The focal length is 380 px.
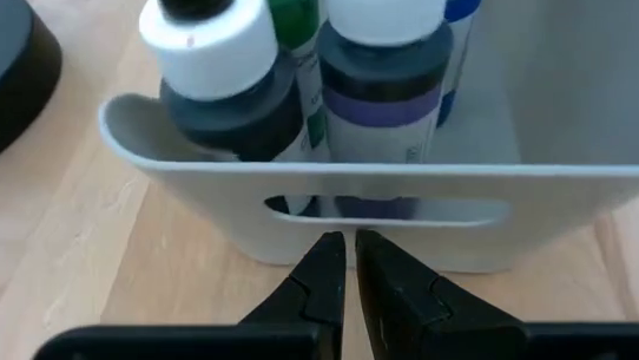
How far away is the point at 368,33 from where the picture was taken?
85mm

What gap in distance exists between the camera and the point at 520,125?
0.548ft

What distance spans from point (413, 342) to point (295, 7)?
0.083 meters

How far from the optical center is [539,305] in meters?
0.134

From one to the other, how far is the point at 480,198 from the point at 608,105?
62 millimetres

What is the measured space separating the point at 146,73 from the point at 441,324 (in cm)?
20.9

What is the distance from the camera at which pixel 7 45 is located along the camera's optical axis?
19.4cm

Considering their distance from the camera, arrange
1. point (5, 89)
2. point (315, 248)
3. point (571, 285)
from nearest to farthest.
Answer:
point (315, 248) → point (571, 285) → point (5, 89)

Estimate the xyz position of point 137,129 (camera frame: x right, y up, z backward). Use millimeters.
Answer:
(-49, 14, -100)

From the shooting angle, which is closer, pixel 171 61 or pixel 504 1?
pixel 171 61

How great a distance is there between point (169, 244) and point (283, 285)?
3.98 inches

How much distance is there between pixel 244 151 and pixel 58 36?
227 mm

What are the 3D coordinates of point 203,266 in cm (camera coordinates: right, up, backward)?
(-4.6, -3.4, -15.1)

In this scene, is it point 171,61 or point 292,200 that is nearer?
point 171,61

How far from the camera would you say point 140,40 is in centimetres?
22.8

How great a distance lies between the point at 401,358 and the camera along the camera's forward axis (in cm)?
7.1

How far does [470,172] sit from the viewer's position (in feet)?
0.240

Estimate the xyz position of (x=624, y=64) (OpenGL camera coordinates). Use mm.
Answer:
(83, 32, -104)

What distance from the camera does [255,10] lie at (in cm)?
7.5

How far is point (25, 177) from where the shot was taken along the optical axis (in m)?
0.181

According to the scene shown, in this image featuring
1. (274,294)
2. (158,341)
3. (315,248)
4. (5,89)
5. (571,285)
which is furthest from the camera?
(5,89)

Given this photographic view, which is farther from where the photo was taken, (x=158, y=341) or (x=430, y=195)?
(x=430, y=195)

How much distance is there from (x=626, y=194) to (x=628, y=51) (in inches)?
1.98
